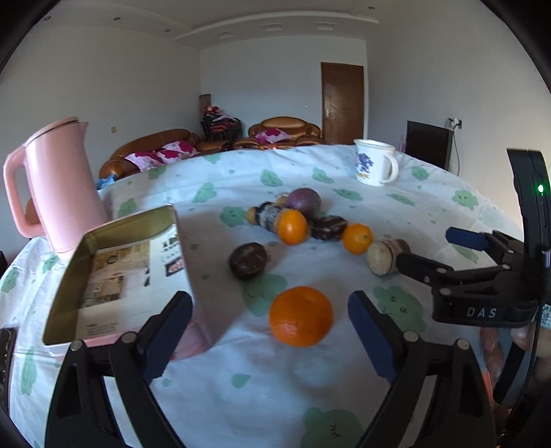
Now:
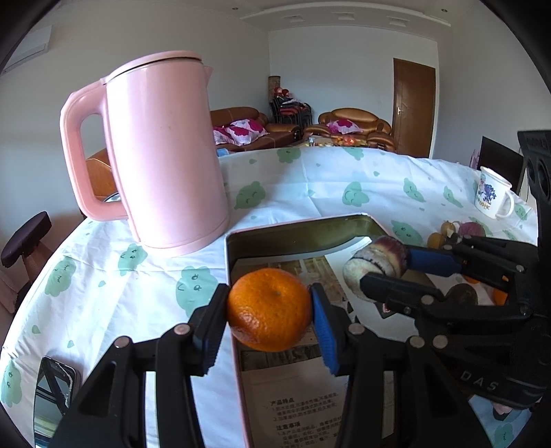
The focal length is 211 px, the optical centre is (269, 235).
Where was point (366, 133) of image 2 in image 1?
[295, 139]
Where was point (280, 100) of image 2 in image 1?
[210, 118]
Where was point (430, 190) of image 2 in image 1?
[295, 174]
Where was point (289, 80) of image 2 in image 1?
[222, 96]
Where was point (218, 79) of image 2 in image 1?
[150, 103]
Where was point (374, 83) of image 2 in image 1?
[302, 89]
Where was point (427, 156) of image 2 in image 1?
hidden
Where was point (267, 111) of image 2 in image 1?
[198, 130]
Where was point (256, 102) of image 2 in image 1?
[188, 123]
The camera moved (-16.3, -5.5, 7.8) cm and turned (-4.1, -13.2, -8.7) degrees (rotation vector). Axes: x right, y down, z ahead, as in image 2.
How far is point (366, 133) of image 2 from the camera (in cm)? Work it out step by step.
Match in image 1: (295, 139)
Lens distortion: too large to triangulate
Estimated depth: about 296.7 cm
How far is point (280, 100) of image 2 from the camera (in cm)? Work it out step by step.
Match in image 1: (210, 118)
Lens distortion: too large to triangulate
Estimated depth: about 347.6 cm
